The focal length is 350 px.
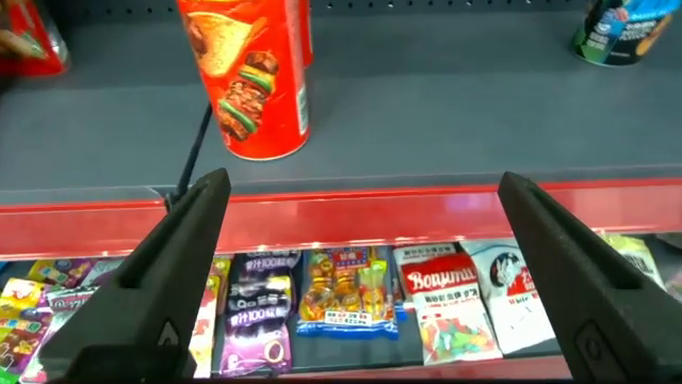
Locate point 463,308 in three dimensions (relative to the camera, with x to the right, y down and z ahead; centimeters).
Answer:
(19.4, 17.6, 56.8)

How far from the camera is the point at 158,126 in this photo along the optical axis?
0.28m

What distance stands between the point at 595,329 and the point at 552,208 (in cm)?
3.8

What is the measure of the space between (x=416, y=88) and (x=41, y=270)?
73.4 cm

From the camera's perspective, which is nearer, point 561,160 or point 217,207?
point 217,207

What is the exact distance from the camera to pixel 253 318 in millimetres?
569

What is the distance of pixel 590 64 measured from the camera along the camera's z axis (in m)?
0.35

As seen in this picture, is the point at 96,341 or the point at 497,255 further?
the point at 497,255

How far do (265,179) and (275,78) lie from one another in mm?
64

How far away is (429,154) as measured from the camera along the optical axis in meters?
0.25

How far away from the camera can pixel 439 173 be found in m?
0.23

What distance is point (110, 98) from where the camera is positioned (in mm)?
310

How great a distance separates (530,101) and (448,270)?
361 millimetres

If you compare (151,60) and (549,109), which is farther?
(151,60)

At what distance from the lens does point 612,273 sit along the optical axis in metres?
0.08

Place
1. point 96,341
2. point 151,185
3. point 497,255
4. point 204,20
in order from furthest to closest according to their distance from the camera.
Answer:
1. point 497,255
2. point 151,185
3. point 204,20
4. point 96,341

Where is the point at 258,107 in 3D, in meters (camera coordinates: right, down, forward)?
(-0.052, -0.058, 0.217)

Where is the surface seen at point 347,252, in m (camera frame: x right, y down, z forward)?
(0.009, 0.093, 0.629)

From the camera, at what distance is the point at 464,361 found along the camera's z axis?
0.54m

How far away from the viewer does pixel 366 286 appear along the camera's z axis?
0.59m

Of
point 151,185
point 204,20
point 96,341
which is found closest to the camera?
point 96,341

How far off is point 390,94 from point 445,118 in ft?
0.18
